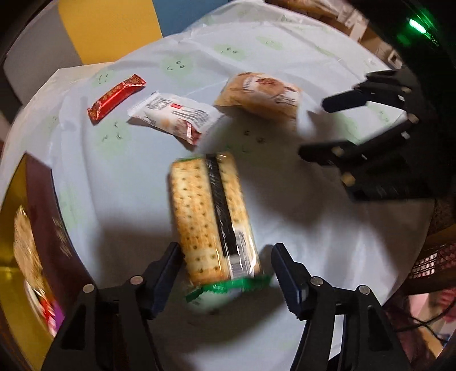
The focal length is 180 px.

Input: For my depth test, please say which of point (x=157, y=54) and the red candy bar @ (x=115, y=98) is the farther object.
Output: point (x=157, y=54)
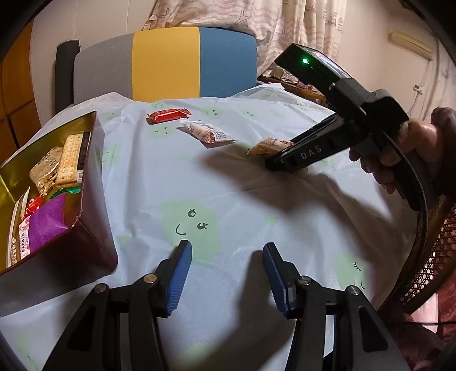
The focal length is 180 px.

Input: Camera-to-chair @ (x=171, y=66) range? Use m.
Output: 0.697
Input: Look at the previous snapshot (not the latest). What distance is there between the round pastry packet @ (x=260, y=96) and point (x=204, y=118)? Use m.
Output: 0.057
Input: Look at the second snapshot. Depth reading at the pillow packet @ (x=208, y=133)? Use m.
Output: 0.235
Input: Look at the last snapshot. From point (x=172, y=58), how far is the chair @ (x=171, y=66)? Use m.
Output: 0.051
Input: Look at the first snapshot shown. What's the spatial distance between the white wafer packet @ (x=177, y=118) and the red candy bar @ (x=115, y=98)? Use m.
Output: 0.099
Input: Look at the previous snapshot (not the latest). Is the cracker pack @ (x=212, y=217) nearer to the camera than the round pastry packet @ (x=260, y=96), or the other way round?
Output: cracker pack
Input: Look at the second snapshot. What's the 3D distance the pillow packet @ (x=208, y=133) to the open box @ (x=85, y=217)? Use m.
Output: 0.198
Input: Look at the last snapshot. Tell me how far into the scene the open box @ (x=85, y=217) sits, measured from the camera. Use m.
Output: 0.073
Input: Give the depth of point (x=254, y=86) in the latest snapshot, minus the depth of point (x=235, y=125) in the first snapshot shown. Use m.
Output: 0.775
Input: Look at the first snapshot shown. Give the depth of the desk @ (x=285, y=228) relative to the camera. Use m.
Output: 0.127
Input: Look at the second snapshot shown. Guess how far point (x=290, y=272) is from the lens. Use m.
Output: 0.082
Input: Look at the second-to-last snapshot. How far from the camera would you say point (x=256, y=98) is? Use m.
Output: 0.141
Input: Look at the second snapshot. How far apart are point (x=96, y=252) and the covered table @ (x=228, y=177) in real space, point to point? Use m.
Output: 0.146
